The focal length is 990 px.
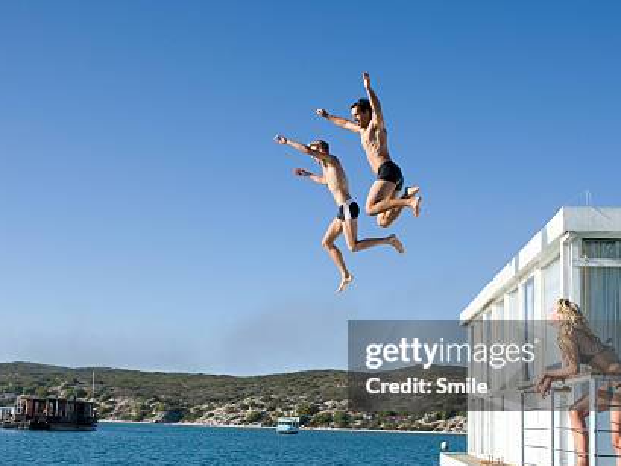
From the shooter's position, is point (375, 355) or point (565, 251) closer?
point (565, 251)

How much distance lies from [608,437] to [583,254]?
229cm

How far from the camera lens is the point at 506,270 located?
16.9 m

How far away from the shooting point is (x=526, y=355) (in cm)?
1639

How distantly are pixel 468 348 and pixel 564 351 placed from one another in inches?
619

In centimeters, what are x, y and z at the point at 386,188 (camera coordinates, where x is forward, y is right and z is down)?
(911, 69, -40)

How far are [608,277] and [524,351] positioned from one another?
178 inches

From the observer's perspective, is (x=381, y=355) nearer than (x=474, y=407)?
Yes

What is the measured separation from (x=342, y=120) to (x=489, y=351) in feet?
40.4

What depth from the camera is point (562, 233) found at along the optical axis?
40.0 feet

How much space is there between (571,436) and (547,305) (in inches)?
84.3

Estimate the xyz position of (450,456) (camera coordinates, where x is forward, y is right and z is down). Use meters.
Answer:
(22.12, 3.10, 4.96)

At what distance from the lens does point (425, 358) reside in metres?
18.8

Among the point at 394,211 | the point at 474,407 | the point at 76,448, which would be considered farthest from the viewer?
the point at 76,448

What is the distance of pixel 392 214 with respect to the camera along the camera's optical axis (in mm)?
9434

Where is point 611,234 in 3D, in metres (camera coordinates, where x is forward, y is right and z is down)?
(12.11, 3.61, 0.02)

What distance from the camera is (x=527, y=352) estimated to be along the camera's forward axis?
16.2 meters

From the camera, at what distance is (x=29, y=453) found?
66621 mm

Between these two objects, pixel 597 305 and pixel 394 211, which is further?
pixel 597 305

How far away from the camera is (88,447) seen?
3102 inches

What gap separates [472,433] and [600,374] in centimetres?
1609

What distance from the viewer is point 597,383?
836 cm

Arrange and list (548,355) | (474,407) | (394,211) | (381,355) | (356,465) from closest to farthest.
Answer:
(394,211)
(548,355)
(381,355)
(474,407)
(356,465)
